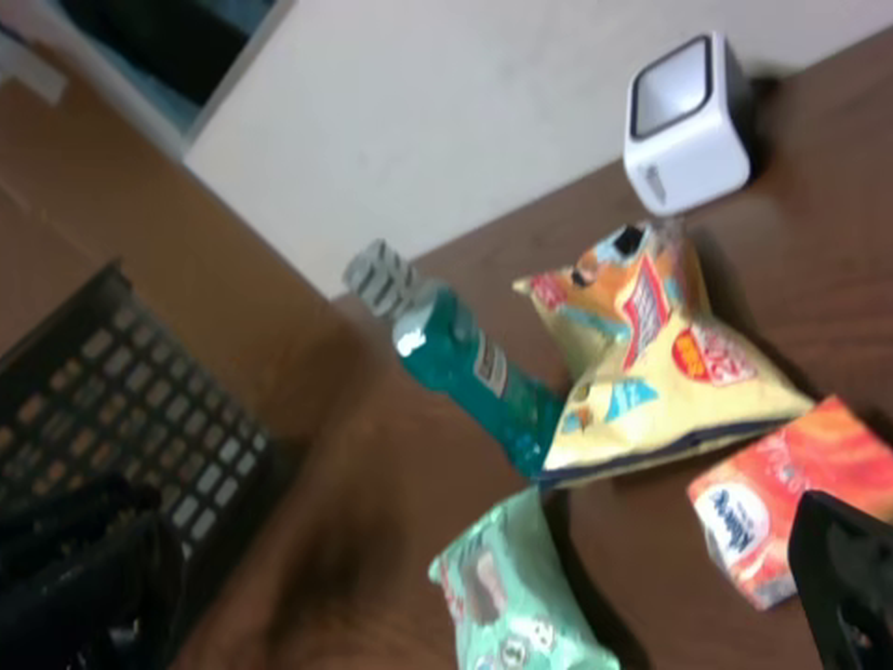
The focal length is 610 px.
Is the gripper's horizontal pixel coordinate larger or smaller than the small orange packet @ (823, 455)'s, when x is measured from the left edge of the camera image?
Smaller.
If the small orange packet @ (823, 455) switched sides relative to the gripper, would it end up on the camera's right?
No.
